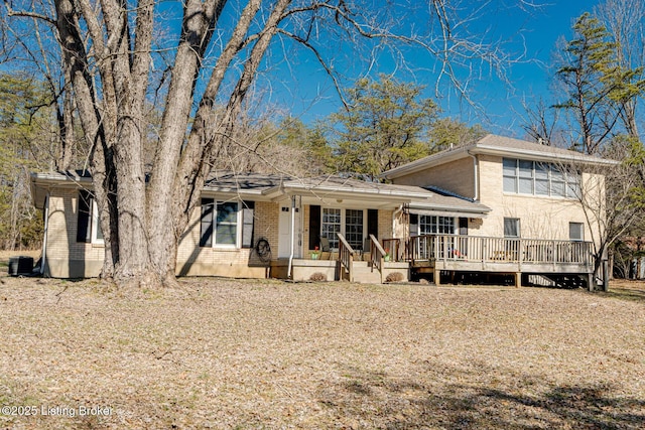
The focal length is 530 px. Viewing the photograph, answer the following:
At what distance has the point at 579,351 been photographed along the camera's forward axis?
7.58 metres

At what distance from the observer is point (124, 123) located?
10.2m

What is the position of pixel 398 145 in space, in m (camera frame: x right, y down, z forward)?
(4.89, -4.47, 33.88)

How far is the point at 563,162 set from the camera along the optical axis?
67.8 ft

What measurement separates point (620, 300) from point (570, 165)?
24.7 ft

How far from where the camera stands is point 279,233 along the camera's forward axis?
17094 mm

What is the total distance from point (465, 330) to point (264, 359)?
390cm

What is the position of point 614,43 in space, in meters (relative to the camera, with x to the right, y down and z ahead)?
(15.29, -8.98, 27.61)

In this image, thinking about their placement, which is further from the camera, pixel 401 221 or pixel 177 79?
pixel 401 221

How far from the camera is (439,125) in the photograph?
34.5 meters

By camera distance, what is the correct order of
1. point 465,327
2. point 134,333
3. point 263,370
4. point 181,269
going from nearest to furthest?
point 263,370 < point 134,333 < point 465,327 < point 181,269

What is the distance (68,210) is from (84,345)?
9536 millimetres

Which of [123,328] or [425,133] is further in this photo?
[425,133]

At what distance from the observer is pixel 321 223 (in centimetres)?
1756

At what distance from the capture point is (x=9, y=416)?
13.1 feet

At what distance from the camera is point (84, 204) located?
14789 millimetres

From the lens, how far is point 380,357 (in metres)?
6.58

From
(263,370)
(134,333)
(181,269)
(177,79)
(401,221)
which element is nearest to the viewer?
(263,370)

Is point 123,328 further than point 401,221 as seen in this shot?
No

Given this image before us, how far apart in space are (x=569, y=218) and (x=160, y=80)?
17084 mm

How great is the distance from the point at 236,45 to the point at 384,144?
914 inches

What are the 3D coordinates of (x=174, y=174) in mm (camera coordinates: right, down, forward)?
(-3022, -825, 10781)

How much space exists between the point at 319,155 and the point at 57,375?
94.8 ft
